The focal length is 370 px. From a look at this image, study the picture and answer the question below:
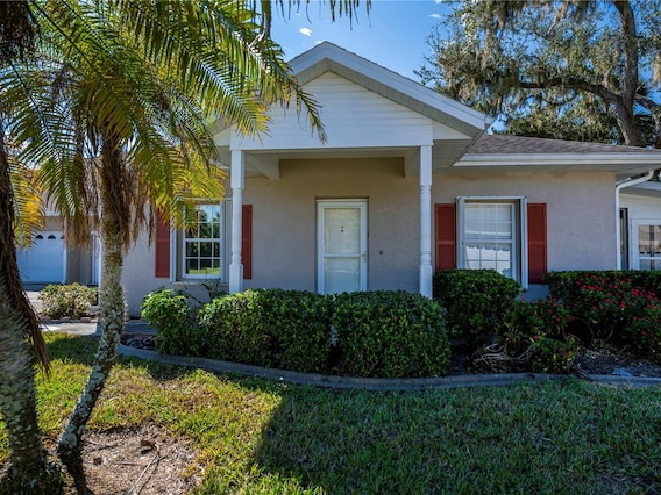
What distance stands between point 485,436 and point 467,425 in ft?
0.58

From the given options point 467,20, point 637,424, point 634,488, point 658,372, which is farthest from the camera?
point 467,20

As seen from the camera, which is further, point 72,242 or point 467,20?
point 467,20

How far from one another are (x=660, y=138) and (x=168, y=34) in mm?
17146

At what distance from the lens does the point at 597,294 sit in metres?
5.25

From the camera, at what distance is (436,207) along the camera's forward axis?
7.08 metres

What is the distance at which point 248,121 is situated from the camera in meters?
3.68

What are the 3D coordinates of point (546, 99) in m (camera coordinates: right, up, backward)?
(8.36, 5.74, -13.95)

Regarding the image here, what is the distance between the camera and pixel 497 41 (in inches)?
474

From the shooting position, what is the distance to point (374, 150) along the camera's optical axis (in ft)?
18.5

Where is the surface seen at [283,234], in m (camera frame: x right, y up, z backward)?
(-0.93, 0.26, -7.30)

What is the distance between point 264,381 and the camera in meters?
4.06

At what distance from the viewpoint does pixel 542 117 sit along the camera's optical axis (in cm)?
1513

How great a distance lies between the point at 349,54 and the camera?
5050mm

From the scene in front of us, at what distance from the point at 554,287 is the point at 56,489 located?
22.8ft

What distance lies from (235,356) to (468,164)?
5.19m

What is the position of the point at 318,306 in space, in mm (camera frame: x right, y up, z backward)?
(-145, -713, -4443)

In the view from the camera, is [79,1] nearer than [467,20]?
Yes

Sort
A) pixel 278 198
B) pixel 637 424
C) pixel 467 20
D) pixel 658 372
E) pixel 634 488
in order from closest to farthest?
pixel 634 488 → pixel 637 424 → pixel 658 372 → pixel 278 198 → pixel 467 20

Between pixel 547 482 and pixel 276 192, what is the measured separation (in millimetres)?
6160

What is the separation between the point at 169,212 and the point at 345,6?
95.6 inches

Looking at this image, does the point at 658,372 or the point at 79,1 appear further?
the point at 658,372

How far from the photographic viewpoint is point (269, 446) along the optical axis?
2.79 meters
